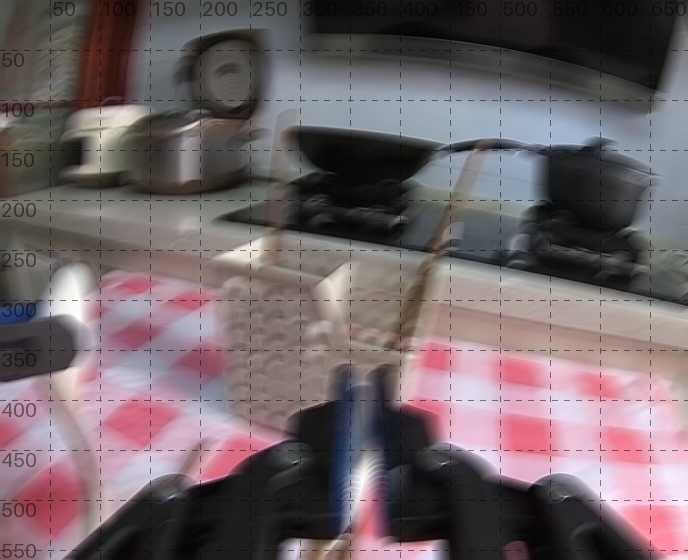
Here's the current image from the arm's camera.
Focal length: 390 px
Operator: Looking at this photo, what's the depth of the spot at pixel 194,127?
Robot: about 757 millimeters
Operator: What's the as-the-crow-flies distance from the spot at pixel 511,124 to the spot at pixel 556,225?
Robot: about 424 millimeters
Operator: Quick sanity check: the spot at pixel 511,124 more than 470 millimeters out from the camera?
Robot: yep
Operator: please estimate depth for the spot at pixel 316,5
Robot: about 776 millimeters
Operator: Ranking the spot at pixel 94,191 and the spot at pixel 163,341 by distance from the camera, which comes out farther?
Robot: the spot at pixel 94,191
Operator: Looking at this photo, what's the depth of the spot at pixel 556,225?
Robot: about 598 millimeters
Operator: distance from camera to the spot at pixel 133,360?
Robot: about 380 millimeters
